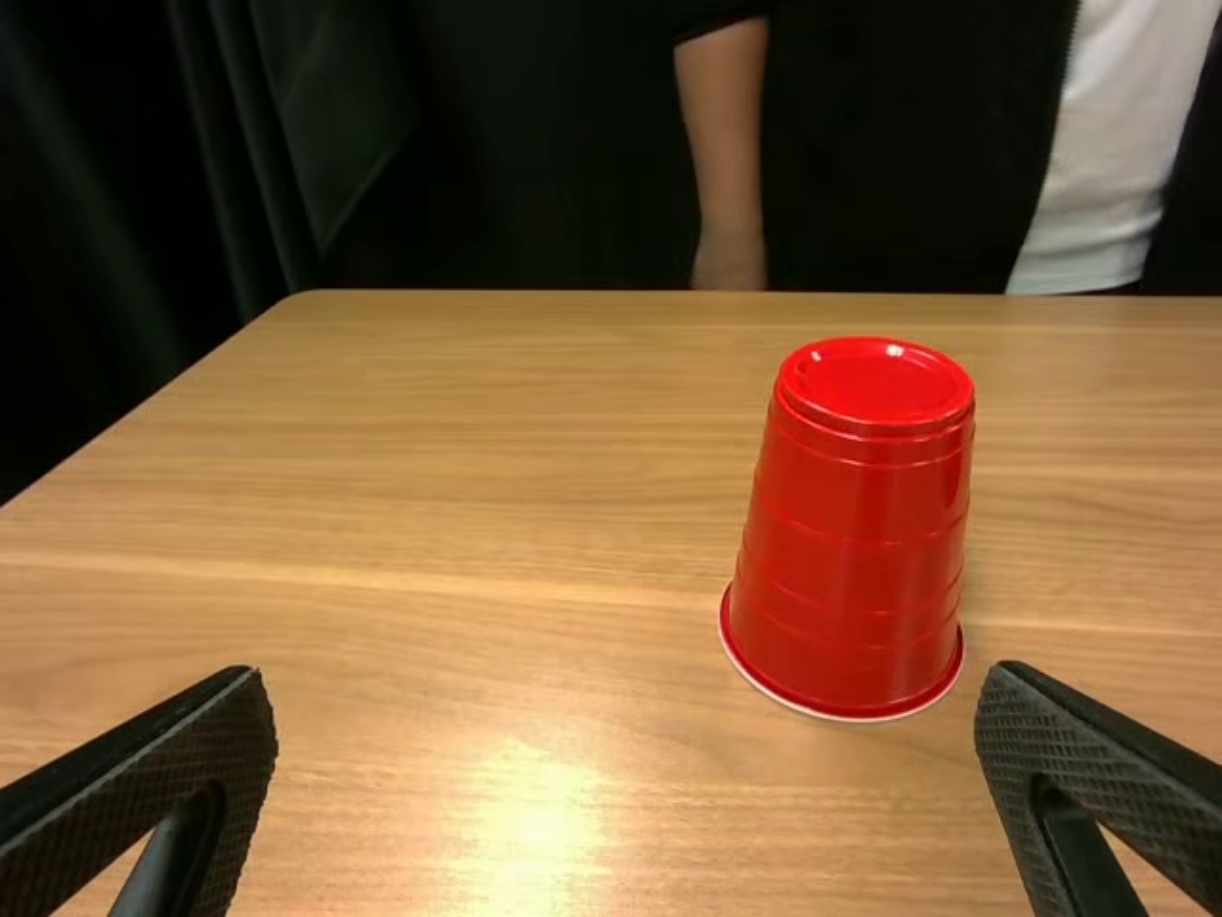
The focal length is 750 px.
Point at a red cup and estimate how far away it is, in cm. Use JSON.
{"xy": [842, 597], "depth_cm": 24.5}
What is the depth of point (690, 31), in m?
0.56
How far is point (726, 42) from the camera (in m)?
0.56
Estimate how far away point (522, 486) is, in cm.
39.5
